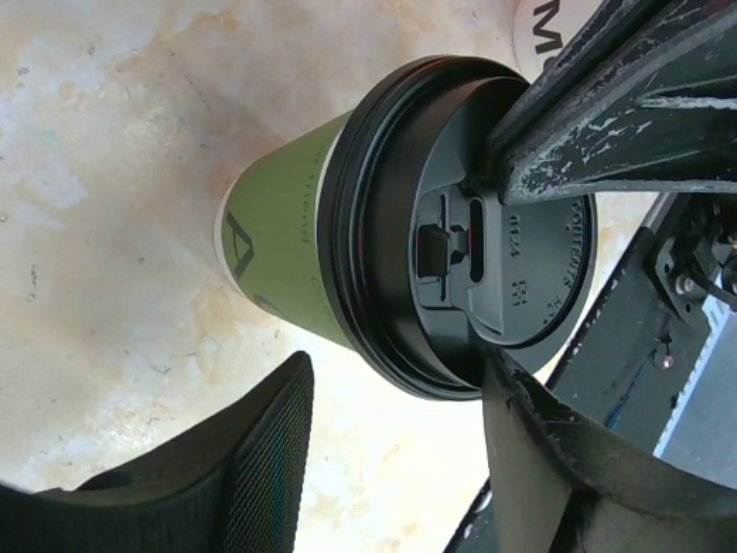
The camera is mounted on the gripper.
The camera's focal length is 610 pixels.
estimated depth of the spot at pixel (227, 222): 21.7 centimetres
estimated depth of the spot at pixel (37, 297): 20.3 centimetres
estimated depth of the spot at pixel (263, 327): 24.8 centimetres
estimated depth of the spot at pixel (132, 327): 22.0 centimetres
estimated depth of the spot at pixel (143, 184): 22.0 centimetres
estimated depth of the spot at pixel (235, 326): 24.2 centimetres
